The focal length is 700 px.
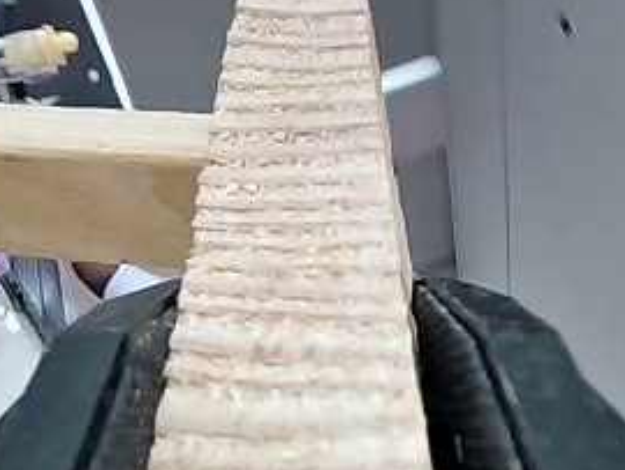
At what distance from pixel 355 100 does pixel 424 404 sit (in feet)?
0.169

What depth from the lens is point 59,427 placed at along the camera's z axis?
0.203 ft

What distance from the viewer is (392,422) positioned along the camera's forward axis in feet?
0.227

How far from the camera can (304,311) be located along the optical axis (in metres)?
0.080

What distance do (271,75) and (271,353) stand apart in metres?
0.056

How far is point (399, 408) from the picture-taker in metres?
0.070

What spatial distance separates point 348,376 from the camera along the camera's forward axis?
7.3 centimetres

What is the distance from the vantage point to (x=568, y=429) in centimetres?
6.1

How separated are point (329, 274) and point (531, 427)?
1.21 inches

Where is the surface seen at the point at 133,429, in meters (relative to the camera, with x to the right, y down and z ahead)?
(-0.017, 0.019, 0.066)

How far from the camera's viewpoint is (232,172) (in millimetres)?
100

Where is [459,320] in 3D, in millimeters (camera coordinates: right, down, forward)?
(16, 9, 75)

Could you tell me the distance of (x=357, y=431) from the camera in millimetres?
69

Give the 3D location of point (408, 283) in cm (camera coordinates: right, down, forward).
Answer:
(1.2, 0.6, 9.0)

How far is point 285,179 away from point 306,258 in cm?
1.6

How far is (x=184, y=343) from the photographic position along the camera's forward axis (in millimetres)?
77

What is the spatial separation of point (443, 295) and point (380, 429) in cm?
2.0
